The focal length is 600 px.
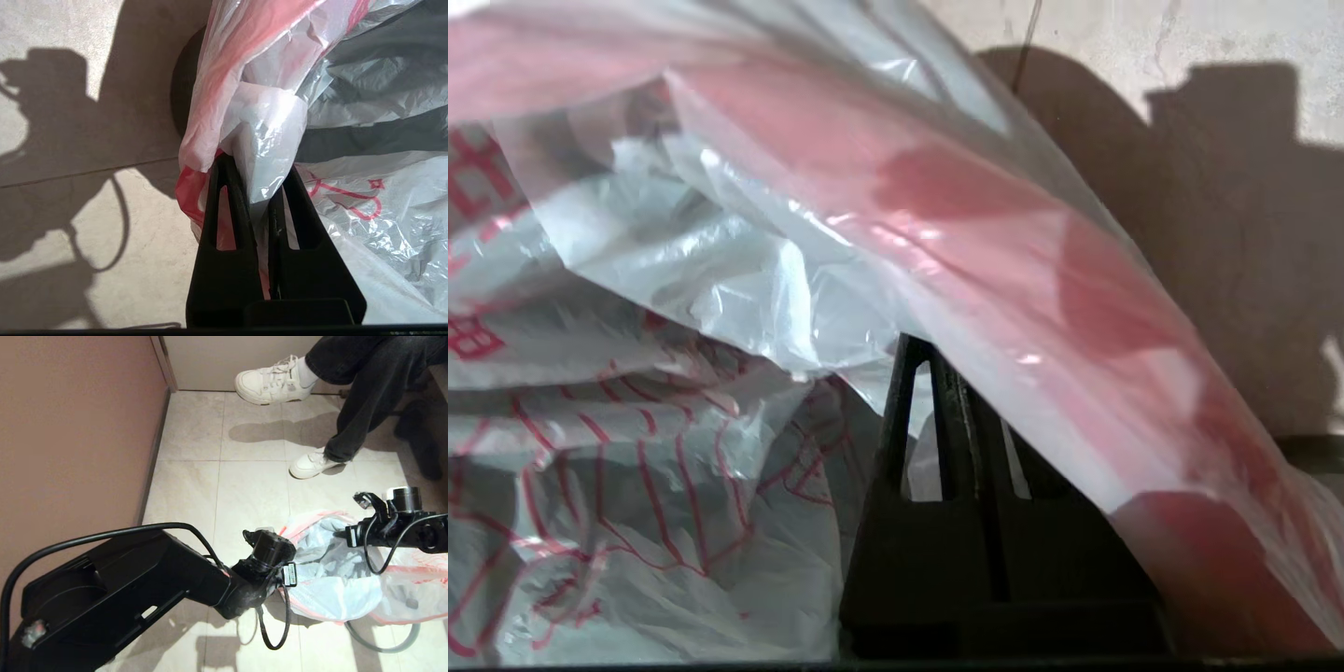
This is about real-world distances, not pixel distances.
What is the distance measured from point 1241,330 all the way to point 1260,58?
13.3 cm

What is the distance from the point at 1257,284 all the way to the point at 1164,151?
84mm

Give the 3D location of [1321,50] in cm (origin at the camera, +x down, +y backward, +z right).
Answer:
(-13.0, -26.4, 19.3)

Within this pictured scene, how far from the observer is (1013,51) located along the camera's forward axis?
317mm

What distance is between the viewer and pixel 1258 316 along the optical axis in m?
0.307

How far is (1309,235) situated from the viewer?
0.287 metres

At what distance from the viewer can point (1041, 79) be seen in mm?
315

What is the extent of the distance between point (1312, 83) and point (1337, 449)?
0.180 meters

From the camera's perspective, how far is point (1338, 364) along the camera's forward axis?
0.298 meters

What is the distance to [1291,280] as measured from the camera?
0.972ft

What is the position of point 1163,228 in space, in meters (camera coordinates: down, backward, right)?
(-0.056, -0.313, 0.142)

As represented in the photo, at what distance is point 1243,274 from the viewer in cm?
30.4

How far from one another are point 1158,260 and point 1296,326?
0.249ft

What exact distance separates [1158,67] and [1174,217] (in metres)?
0.075

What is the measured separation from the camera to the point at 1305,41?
266mm

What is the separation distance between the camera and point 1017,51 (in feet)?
1.037

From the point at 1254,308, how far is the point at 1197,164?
8.1 centimetres

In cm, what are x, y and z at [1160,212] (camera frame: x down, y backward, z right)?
(-6.5, -31.1, 13.9)
